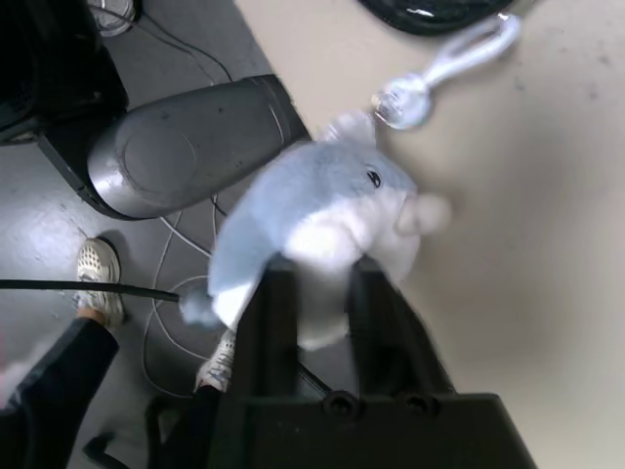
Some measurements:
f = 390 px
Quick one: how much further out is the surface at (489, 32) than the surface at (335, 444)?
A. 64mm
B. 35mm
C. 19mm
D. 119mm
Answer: D. 119mm
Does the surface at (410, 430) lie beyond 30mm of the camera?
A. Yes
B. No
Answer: A. Yes
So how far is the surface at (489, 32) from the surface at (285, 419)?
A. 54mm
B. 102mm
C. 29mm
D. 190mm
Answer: D. 190mm
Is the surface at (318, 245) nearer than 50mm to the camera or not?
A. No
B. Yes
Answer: A. No
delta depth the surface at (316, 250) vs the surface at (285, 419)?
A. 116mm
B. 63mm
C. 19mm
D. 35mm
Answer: B. 63mm
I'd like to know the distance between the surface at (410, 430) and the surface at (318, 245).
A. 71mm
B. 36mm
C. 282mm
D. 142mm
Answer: A. 71mm
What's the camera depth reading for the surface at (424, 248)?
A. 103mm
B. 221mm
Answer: B. 221mm
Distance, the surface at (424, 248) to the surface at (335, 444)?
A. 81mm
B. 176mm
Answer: B. 176mm
